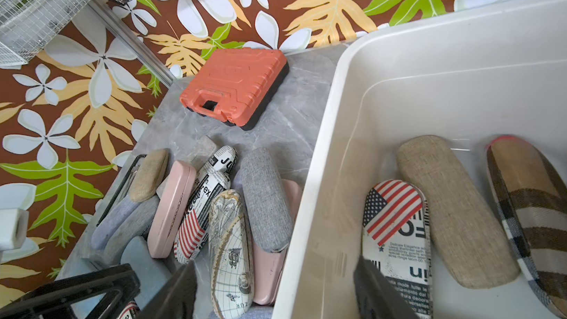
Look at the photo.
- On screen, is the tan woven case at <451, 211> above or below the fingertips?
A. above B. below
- A. above
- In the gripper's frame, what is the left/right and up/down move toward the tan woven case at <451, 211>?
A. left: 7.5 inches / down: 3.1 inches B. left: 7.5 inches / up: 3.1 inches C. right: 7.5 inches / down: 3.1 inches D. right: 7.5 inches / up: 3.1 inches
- C. right: 7.5 inches / down: 3.1 inches
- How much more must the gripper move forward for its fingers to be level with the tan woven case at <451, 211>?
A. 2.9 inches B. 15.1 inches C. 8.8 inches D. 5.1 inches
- D. 5.1 inches
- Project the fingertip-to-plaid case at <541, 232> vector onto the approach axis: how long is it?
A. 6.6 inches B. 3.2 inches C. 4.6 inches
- B. 3.2 inches
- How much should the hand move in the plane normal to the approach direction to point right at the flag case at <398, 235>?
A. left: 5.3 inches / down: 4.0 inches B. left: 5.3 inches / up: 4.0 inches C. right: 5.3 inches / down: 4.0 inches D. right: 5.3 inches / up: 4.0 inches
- C. right: 5.3 inches / down: 4.0 inches
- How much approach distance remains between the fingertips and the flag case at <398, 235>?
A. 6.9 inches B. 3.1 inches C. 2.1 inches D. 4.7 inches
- D. 4.7 inches
